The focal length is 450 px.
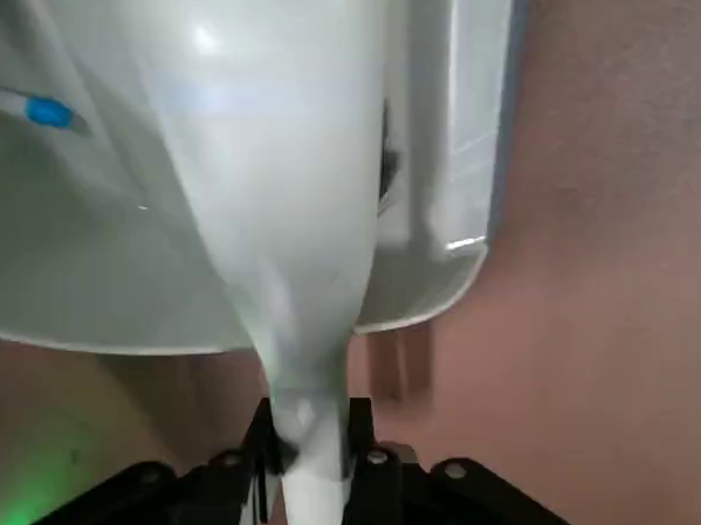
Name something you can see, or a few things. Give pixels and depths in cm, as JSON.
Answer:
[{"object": "dustpan", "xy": [84, 234], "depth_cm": 17.6}, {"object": "slim white brush", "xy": [284, 209], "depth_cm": 10.2}]

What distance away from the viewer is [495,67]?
12.6 cm

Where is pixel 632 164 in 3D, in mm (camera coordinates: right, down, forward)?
(87, -30, 141)

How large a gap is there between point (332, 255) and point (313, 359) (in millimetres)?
31

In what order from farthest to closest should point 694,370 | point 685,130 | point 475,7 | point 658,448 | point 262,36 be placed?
point 658,448 → point 694,370 → point 685,130 → point 475,7 → point 262,36

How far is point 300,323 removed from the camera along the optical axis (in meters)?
0.119

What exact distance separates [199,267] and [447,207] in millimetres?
101

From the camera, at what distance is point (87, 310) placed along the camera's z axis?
0.547ft

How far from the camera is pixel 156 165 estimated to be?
0.164 m

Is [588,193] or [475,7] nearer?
[475,7]

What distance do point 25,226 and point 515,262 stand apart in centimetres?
18.3

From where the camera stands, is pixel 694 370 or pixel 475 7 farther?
pixel 694 370

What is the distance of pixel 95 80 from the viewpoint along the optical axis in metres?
0.148

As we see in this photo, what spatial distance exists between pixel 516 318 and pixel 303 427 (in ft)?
0.323

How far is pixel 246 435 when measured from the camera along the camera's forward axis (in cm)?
12.5

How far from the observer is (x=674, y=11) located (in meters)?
0.115

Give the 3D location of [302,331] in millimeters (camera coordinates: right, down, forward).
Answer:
(-13, 18, 121)

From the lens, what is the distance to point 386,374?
0.207m
